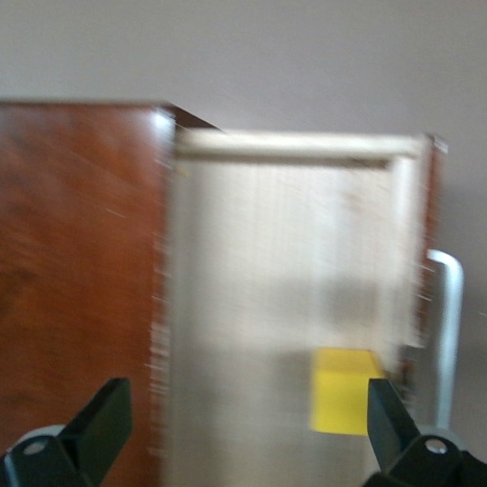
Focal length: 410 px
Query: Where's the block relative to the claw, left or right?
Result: right
